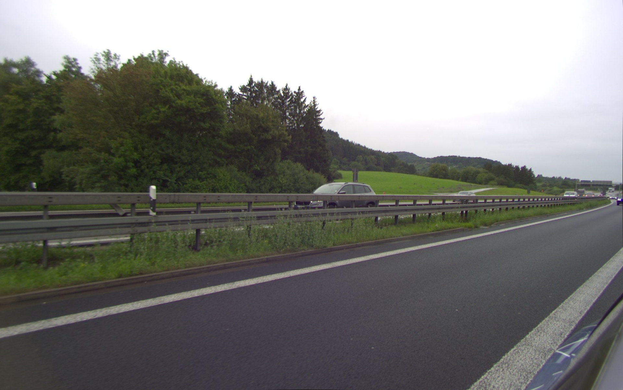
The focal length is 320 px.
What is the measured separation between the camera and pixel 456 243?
930 centimetres

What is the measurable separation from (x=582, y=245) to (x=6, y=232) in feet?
43.4

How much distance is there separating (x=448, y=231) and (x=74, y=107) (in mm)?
22930

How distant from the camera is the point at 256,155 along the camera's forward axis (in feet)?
91.5

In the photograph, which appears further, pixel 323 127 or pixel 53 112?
pixel 323 127

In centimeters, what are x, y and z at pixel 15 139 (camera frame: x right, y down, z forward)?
(-2768, -470, 3052)

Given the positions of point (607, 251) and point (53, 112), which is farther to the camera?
point (53, 112)

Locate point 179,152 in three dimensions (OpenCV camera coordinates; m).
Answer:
(-9.25, -2.69, 23.36)

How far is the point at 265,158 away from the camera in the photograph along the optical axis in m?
28.4

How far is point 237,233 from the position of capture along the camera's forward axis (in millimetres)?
7376

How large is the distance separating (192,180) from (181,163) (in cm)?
142

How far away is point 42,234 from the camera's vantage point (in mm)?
5130

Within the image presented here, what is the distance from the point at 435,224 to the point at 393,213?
87.9 inches

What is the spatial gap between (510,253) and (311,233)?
493cm

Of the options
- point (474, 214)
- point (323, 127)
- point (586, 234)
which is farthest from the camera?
point (323, 127)

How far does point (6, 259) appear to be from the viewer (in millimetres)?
5244

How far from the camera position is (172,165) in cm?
2309

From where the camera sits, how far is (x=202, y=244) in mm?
7523

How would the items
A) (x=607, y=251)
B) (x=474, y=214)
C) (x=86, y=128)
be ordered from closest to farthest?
(x=607, y=251)
(x=474, y=214)
(x=86, y=128)

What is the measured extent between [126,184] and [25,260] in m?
18.2

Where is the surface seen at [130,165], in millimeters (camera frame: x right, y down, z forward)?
(-11350, -1586, 20680)

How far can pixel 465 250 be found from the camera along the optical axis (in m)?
8.34

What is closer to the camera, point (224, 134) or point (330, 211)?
point (330, 211)
